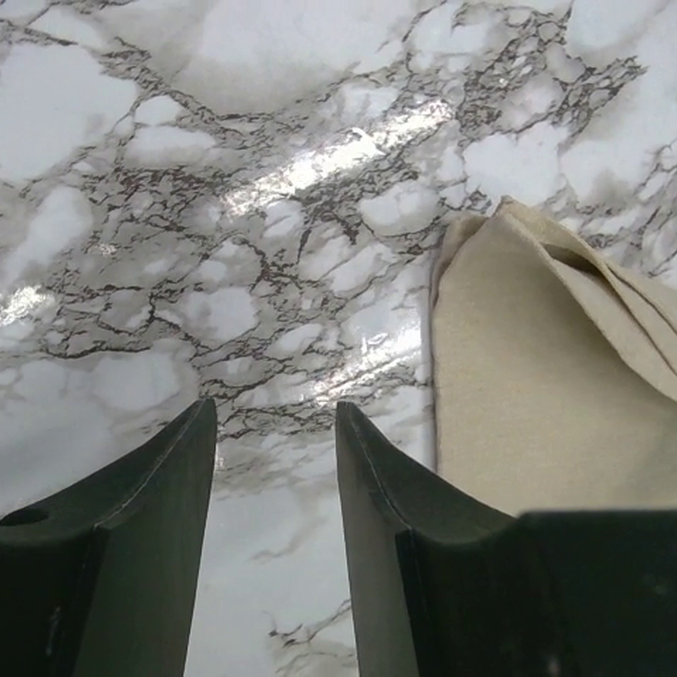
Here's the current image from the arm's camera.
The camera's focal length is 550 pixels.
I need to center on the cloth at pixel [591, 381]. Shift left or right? Right
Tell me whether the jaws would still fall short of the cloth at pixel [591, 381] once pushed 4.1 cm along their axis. Yep
